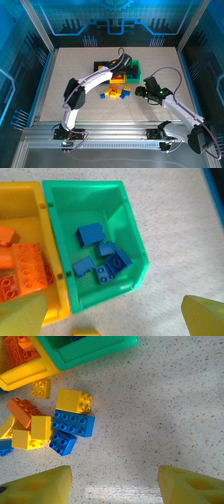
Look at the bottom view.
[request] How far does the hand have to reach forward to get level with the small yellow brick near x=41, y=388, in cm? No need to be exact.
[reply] 18
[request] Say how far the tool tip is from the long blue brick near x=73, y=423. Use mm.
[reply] 132
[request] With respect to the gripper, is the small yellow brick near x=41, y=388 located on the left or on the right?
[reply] left
